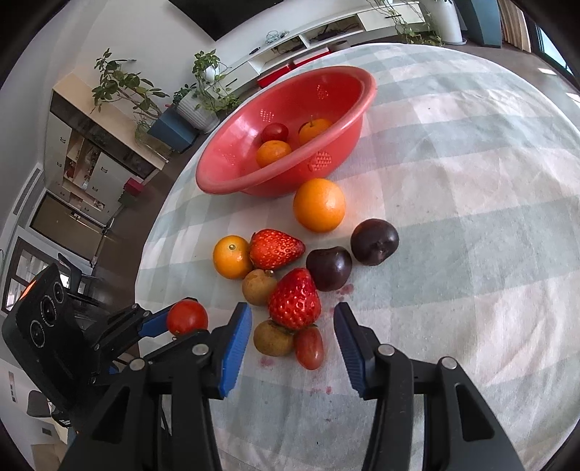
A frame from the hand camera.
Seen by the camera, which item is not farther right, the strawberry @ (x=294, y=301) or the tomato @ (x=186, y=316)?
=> the tomato
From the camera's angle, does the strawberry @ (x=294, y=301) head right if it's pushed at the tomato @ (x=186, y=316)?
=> no
